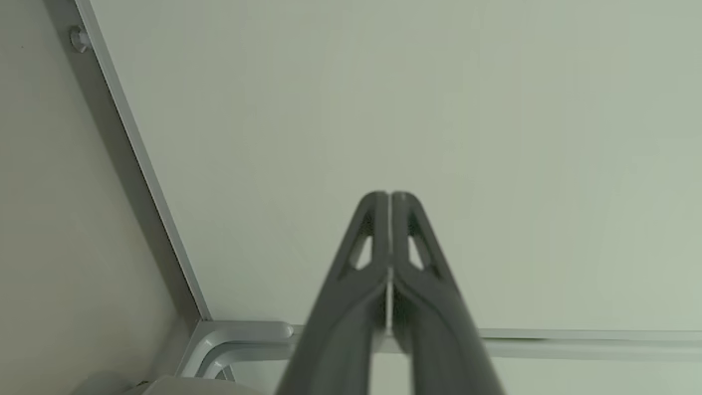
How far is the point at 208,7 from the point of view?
0.60 metres

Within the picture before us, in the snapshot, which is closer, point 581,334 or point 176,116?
point 176,116

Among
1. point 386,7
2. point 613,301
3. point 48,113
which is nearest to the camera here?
point 386,7

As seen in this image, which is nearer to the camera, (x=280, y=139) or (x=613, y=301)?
(x=280, y=139)

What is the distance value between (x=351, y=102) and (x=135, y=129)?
1.068 ft

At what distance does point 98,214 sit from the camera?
0.76m

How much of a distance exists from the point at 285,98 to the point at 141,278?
0.44 metres

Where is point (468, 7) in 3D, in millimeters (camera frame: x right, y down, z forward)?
(139, -224, 554)

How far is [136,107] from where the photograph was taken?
0.70 meters

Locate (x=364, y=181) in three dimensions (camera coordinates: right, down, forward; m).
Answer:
(0.023, -0.024, 0.715)

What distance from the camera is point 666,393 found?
35.11 inches

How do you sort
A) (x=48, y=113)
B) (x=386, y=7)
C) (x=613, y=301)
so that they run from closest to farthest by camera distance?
(x=386, y=7)
(x=48, y=113)
(x=613, y=301)

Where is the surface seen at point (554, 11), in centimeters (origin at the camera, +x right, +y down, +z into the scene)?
(23.5, -21.5, 53.7)

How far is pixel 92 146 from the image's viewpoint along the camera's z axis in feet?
2.43

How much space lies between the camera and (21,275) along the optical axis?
615 mm

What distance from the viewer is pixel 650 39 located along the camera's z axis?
21.07 inches

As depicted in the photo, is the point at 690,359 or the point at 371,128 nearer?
the point at 371,128

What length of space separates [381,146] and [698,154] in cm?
42.0

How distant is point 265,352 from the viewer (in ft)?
3.16

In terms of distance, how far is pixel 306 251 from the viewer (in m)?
0.81

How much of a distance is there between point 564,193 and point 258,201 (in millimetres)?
458

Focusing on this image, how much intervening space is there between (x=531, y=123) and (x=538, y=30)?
4.86 inches

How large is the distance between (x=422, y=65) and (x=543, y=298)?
0.46 metres
